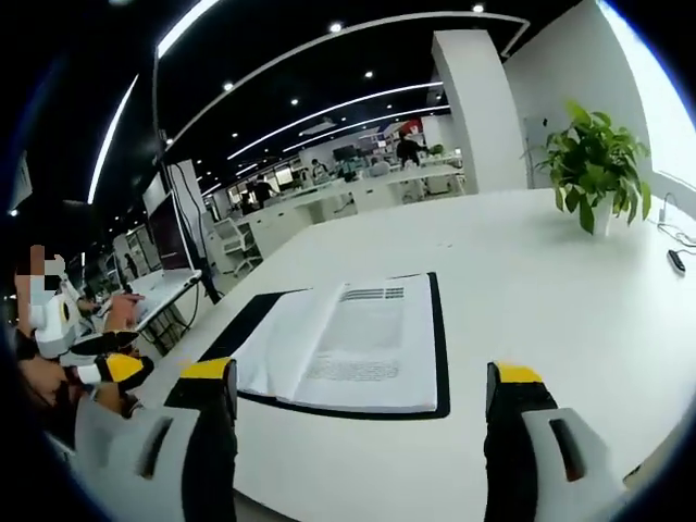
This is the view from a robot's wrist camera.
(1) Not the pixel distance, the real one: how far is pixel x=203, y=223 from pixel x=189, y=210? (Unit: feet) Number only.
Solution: 3
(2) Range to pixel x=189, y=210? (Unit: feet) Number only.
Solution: 11
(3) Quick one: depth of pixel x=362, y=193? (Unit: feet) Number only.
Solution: 8
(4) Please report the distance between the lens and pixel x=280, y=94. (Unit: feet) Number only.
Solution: 10
